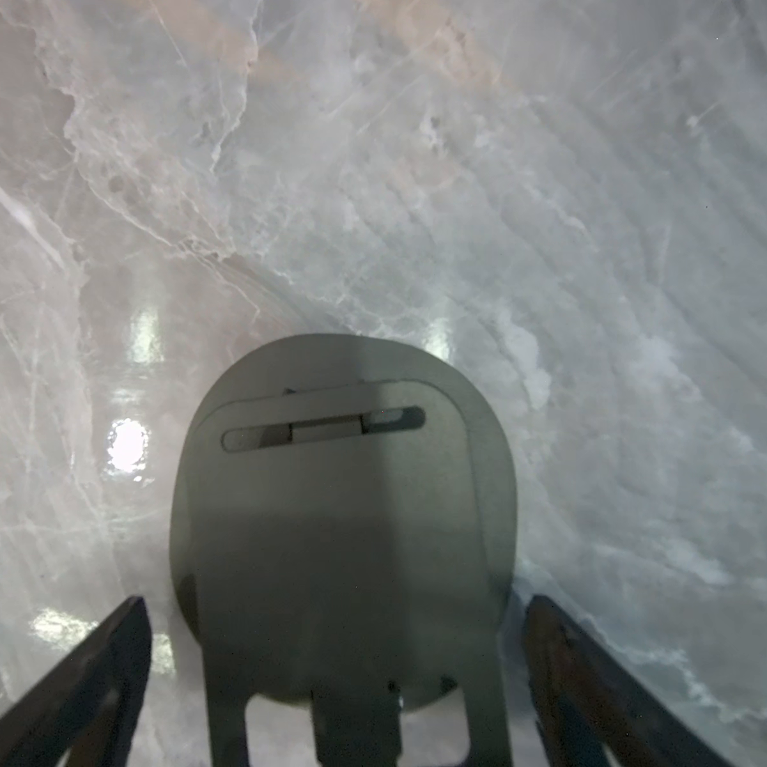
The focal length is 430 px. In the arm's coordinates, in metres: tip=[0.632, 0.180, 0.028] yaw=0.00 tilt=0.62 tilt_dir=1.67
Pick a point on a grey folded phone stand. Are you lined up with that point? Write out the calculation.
Grey folded phone stand: at (335, 497)
Where the gripper would land if lowered straight down: (340, 619)
Gap right in the picture ≈ -0.001 m
Gap up in the picture ≈ 0.026 m
Picture right, in the arm's axes = (cos(yaw), sin(yaw)) = (cos(0.00), sin(0.00)) = (1.000, 0.000)
Picture up, in the arm's axes = (-sin(yaw), cos(yaw)) = (0.000, 1.000)
Move = gap right * picture right + gap up * picture up = -0.001 * (1.000, 0.000) + 0.026 * (0.000, 1.000) = (-0.001, 0.026) m
New position = tip + move = (0.632, 0.180) + (-0.001, 0.026) = (0.631, 0.206) m
Length of the move = sqrt((-0.001)^2 + 0.026^2) = 0.026 m
Lined up (within 0.02 m)? 0.026 >= 0.02, so no
